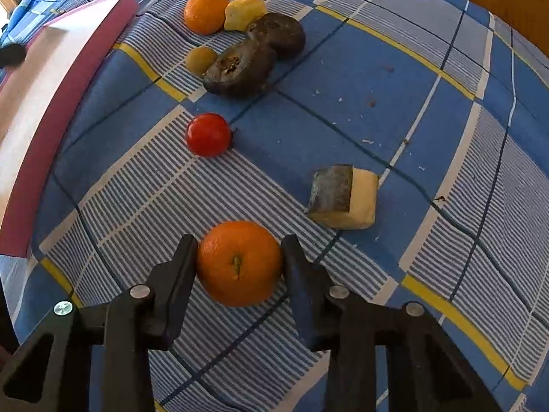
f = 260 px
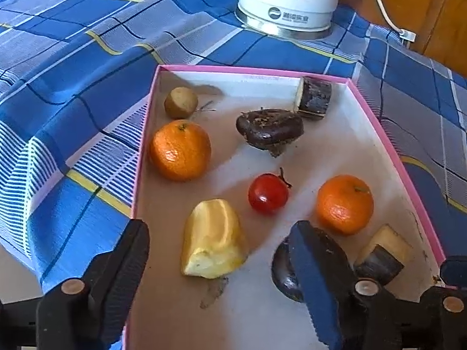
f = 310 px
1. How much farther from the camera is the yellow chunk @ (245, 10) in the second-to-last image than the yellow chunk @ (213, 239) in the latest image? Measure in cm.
3.1 cm
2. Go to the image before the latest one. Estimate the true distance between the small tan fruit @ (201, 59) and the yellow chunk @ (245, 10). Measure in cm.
6.0 cm
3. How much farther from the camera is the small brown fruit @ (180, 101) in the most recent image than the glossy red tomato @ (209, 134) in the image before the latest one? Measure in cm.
10.2 cm
